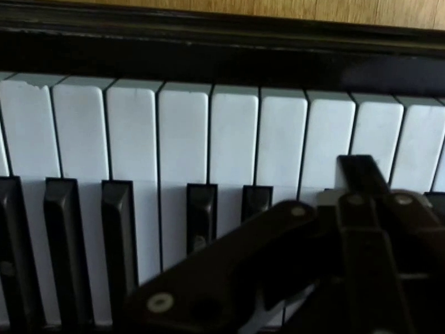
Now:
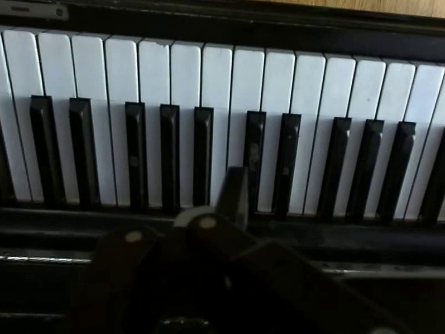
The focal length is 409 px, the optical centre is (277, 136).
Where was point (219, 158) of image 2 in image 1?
[149, 256]
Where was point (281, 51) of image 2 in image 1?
[237, 89]
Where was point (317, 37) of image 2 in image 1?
[295, 66]
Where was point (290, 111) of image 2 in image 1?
[254, 182]
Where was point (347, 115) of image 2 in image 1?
hidden
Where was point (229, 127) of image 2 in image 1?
[161, 209]
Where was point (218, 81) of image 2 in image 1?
[136, 139]
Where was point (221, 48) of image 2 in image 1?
[138, 88]
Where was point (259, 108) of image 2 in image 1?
[206, 178]
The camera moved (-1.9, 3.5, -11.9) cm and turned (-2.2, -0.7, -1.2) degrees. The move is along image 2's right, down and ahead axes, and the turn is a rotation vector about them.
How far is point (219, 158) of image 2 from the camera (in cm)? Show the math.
Match in image 1: (149, 256)
Lens distortion: small
Without the rotation = (149, 256) rotated by (2.2, 0.7, 1.2) degrees = (153, 236)
Disparity in y = 236 - 158 = 78 px
Pixels from centre = 236 - 136 = 100 px
Depth = (focal length × move down - pixels from centre × move ahead) / disparity = (409 × 3.5 - 100 × (-11.9)) / 78 = (1431.5 - (-1190)) / 78 = 2621.5 / 78 = 33.6 cm
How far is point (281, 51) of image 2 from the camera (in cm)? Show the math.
Match in image 1: (237, 89)
Lens distortion: small
Without the rotation = (237, 89) rotated by (2.2, 0.7, 1.2) degrees = (243, 72)
Disparity in x = 243 - 281 = -38 px
Pixels from centre = 243 - 277 = -34 px
Depth = (focal length × move right - pixels from centre × move ahead) / disparity = (409 × (-1.9) - (-34) × (-11.9)) / (-38) = (-777.1 - 404.6) / (-38) = -1181.7 / (-38) = 31.1 cm
